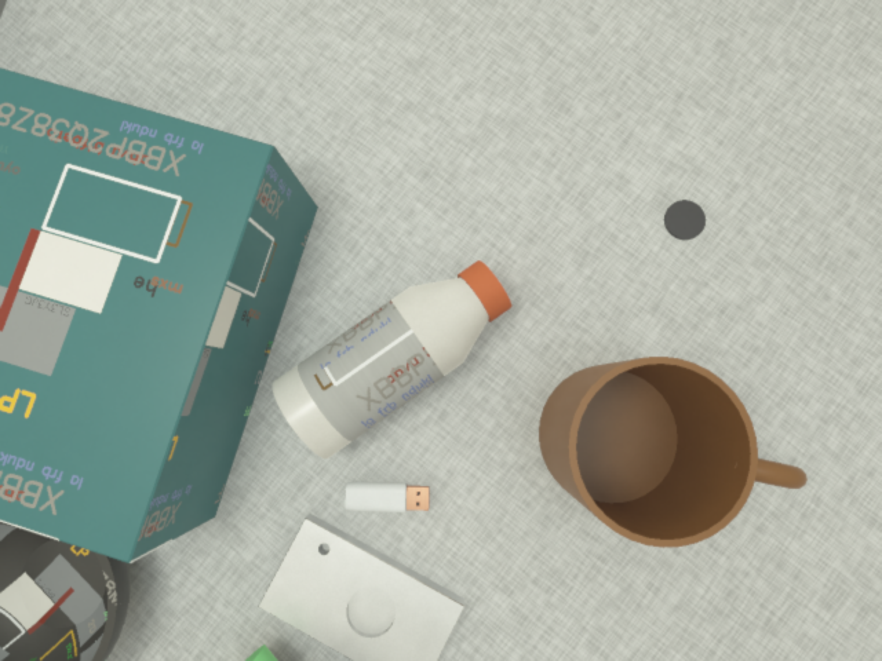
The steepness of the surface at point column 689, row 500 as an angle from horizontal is 90 deg.
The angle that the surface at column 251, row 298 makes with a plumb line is 0 deg.
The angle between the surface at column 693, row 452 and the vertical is 0 deg.
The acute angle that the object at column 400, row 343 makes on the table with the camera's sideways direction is 35 deg.
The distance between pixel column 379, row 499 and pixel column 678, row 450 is 6.3in.
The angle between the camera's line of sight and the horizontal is 84 deg.
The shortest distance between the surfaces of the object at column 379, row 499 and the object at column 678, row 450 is 2.5in.
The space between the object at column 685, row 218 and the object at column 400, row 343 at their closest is 4.1in.
